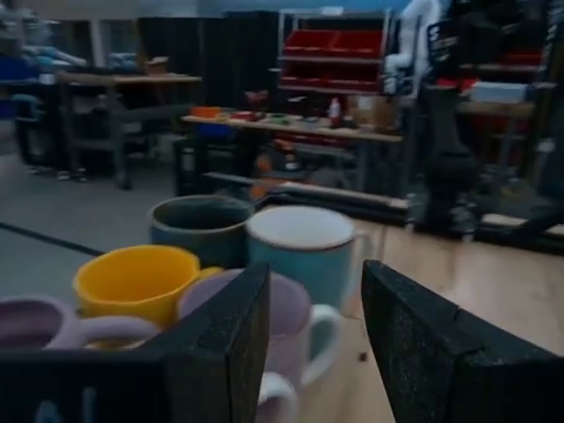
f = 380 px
[request] What depth does the camera see pixel [99, 246] at in feet? Reply in plain English.
[reply] Pixel [99, 246] has a depth from the camera of 8.3 feet.
[request] Which is nearest the camera out of pixel [249, 139] and pixel [310, 313]? Reply in plain English.
[reply] In the comparison between pixel [249, 139] and pixel [310, 313], the closer to the camera is pixel [310, 313].
[request] What's the depth to pixel [454, 138] in feet? Reply in plain English.
[reply] Pixel [454, 138] has a depth from the camera of 2.3 feet.
